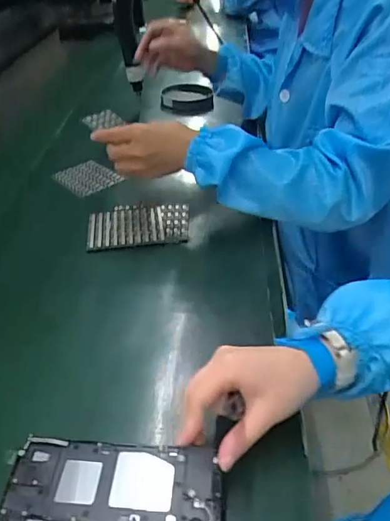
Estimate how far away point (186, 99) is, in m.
1.056
